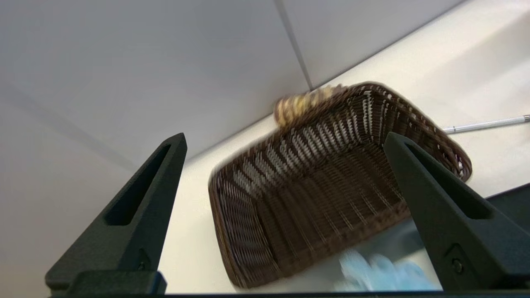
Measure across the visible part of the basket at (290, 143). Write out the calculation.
Actual size ~ 29.9 cm
Opposite edges: (219, 247), (428, 119)
Apparent size = sqrt((428 - 219)**2 + (247 - 119)**2) = 245 px
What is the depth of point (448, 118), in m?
0.422
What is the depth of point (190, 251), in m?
0.472
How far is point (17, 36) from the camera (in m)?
0.359
